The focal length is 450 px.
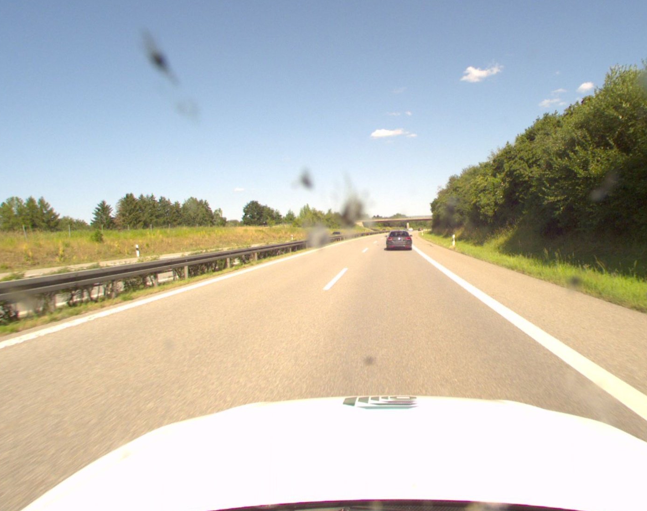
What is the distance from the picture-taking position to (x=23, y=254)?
31911 mm

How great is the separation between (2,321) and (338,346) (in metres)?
6.29

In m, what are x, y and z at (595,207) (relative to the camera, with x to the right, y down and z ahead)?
(9.74, -1.68, 15.02)

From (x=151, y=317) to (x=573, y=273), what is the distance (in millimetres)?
10772

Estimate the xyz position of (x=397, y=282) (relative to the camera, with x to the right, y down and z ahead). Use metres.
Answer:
(2.11, 0.74, 12.41)

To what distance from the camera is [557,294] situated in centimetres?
961

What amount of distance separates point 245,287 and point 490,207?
31127 millimetres

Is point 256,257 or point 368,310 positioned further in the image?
point 256,257

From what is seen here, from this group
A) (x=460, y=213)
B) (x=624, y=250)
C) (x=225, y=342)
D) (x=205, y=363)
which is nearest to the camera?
(x=205, y=363)

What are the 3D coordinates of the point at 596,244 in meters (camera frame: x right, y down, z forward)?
(11.88, -0.45, 18.32)

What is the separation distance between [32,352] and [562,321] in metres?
7.46

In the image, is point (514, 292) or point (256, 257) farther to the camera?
point (256, 257)

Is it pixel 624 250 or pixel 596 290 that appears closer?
pixel 596 290

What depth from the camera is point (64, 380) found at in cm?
495

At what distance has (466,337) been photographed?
19.9 feet

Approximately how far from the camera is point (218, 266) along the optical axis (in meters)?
19.3

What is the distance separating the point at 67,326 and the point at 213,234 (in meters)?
58.4

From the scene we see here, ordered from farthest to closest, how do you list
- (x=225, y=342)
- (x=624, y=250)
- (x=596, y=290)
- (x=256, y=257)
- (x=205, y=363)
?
(x=256, y=257) → (x=624, y=250) → (x=596, y=290) → (x=225, y=342) → (x=205, y=363)

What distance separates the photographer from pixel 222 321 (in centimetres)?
775

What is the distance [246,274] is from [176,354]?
9932mm

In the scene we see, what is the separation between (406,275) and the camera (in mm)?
14490

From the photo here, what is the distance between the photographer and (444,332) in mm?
6455

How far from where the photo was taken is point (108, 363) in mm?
5586
